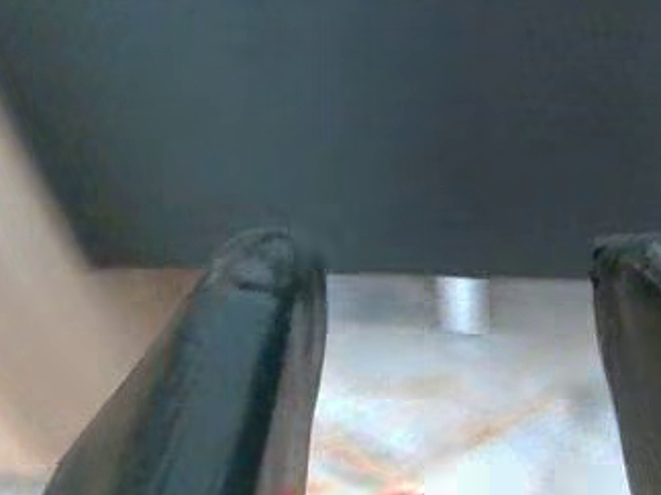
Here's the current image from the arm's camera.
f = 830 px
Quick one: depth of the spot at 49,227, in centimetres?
Its depth is about 77.1 centimetres.

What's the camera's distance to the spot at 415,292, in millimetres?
About 1023 millimetres.

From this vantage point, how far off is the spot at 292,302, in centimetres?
About 7.6 centimetres from the camera.

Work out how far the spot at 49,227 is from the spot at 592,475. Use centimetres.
Straight line: 58.3 centimetres.

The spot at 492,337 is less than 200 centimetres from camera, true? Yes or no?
yes

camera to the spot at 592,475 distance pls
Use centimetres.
I'd say 82.7 centimetres.

